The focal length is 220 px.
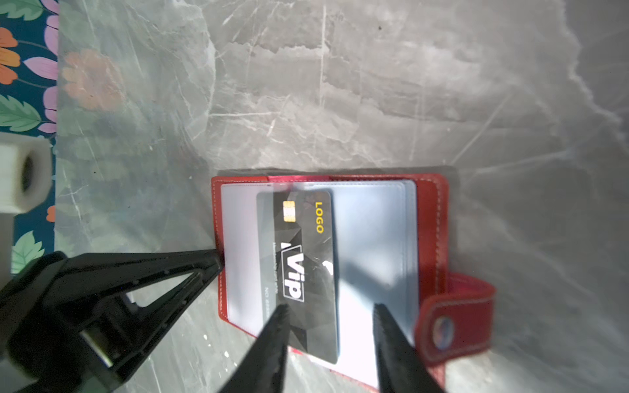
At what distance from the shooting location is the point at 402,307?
99mm

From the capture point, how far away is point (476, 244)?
93mm

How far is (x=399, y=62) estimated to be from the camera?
103mm

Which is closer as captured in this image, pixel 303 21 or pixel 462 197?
pixel 462 197

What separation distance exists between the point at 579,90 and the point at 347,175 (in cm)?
9.1

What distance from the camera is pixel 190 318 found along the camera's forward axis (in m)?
0.197

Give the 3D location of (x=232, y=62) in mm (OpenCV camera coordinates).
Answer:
(-69, -84, 156)

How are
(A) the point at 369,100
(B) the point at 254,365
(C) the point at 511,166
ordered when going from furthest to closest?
(A) the point at 369,100 → (C) the point at 511,166 → (B) the point at 254,365

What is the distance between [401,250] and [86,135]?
413 millimetres

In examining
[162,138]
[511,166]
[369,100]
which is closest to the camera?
[511,166]

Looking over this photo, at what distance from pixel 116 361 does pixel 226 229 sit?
8.8 centimetres

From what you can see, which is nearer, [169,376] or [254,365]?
[254,365]

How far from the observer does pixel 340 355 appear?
119 mm

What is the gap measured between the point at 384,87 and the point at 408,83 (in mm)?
11

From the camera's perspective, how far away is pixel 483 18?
87 millimetres

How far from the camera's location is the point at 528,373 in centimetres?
8.7

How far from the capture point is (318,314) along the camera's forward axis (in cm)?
12.1

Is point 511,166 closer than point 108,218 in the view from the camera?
Yes

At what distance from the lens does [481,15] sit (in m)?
0.087

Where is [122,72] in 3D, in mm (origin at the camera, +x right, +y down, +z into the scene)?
(-223, -118, 236)

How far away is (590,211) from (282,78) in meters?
0.151

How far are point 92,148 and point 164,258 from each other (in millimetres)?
262

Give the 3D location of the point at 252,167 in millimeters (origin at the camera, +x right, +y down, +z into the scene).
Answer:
(-53, -14, 151)
